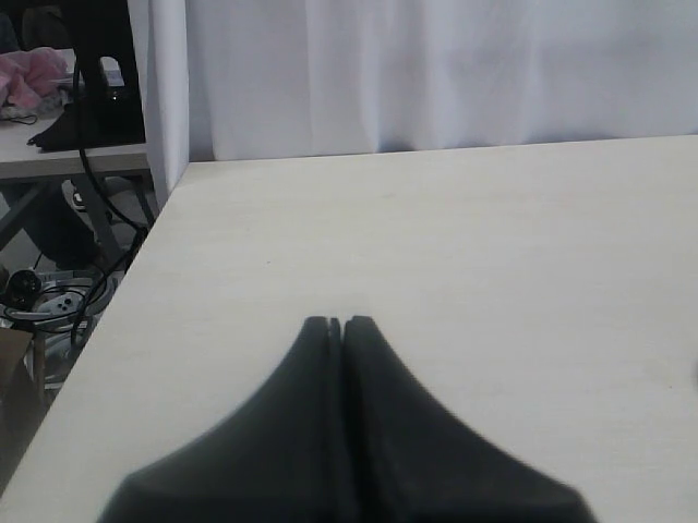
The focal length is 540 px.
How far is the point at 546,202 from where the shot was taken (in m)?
0.565

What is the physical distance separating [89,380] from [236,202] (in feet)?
0.901

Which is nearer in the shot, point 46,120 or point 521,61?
point 521,61

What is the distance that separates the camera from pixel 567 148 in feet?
2.212

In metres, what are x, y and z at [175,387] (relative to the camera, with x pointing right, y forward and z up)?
(-0.123, 0.386, -0.108)

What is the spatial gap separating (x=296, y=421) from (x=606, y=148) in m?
0.686

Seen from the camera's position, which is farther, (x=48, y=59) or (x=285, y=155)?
(x=48, y=59)

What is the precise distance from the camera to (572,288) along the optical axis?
44.4 centimetres

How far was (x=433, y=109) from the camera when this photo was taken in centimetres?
67.4

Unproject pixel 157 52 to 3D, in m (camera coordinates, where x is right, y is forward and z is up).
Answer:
(-0.227, 0.650, 0.222)

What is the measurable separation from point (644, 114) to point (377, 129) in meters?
0.329

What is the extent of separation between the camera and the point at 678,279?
442mm

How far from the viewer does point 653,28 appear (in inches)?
24.32

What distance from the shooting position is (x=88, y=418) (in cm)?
36.8

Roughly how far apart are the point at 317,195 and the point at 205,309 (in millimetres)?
213

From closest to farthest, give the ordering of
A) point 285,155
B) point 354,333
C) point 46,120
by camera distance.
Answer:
point 354,333, point 285,155, point 46,120

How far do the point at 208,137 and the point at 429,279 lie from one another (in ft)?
1.319

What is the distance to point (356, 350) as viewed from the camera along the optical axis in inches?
3.93

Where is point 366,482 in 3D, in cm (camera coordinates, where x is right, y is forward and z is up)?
(0.2, 6.3, -2.8)

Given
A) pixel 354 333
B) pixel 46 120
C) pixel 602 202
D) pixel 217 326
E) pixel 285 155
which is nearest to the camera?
pixel 354 333

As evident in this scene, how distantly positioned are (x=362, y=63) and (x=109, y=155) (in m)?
0.427

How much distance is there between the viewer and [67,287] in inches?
73.76

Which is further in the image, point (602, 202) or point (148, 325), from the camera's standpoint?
point (602, 202)
